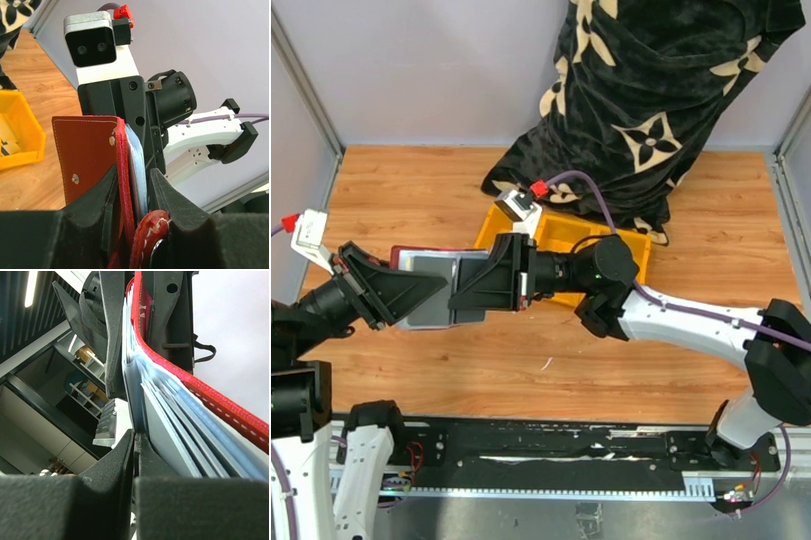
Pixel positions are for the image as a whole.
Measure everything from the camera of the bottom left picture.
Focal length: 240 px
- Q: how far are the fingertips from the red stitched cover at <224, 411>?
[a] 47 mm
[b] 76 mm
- b
